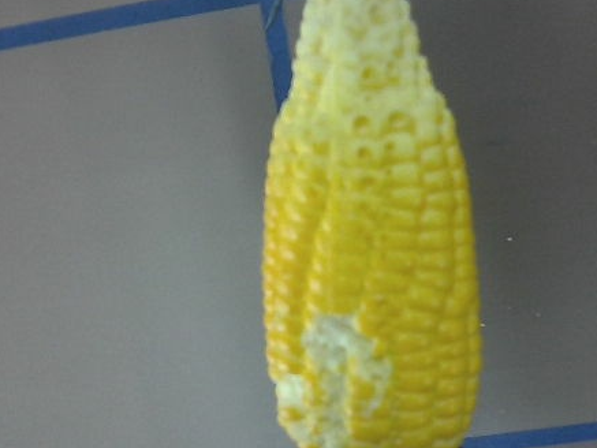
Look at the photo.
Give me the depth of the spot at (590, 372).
About 31.6 centimetres
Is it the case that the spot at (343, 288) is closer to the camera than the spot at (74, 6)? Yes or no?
Yes
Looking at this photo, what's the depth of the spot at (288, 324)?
About 12.2 centimetres
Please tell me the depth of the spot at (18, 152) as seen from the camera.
About 32.7 centimetres
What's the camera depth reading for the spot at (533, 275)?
About 31.1 centimetres
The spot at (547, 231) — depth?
About 30.7 centimetres
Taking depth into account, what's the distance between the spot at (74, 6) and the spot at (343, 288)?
About 25.6 centimetres
